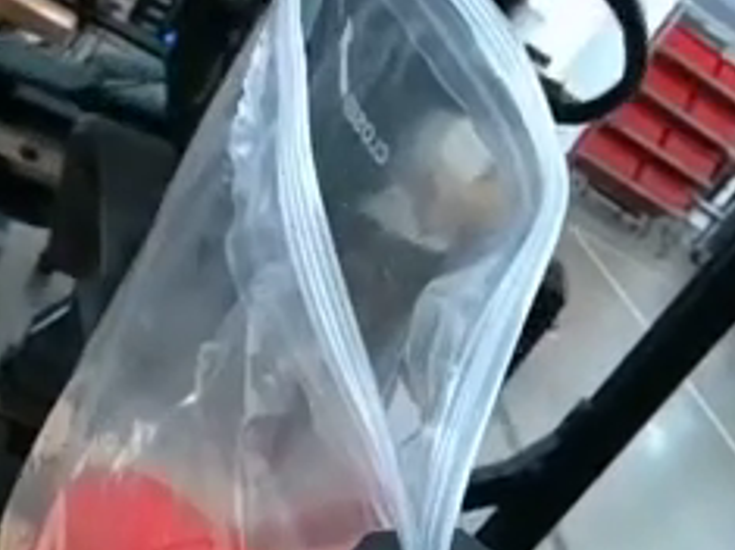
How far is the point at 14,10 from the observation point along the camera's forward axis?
204.3cm

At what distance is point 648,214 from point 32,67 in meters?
5.142

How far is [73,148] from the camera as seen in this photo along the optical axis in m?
0.294

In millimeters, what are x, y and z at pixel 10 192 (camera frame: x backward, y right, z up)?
(-315, -111, 25)

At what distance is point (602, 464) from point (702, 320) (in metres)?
0.127

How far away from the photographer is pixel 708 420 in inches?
209.03

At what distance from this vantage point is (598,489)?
12.544ft

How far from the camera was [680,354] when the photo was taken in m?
0.722

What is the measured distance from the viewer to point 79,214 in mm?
298

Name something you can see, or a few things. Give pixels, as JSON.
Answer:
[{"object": "bag", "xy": [295, 267]}]

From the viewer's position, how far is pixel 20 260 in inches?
110.27

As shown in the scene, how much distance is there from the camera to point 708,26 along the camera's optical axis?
4.917 m

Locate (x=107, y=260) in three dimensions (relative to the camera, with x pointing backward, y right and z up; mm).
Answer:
(-279, -72, 3)
